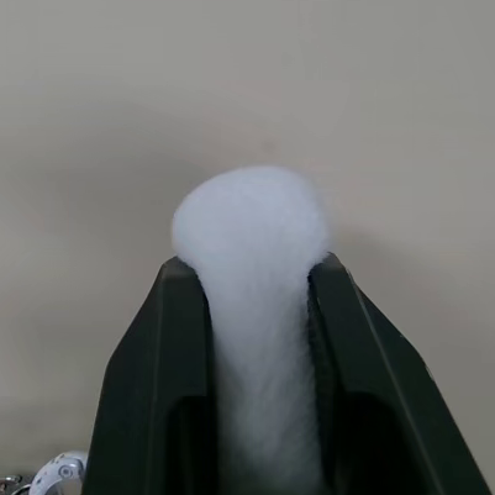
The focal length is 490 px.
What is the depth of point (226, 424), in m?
0.065
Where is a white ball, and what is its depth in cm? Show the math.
Location: (251, 212)
Edge pixels: (250, 167), (250, 485)
Apparent size = 485 - 167 = 318 px
True size ≈ 5.1 cm
Distance from the camera = focal length * true size / apparent size = 490 * 5.1 / 318 = 7.9 cm
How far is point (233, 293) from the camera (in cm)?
7.2
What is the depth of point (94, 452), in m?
0.055
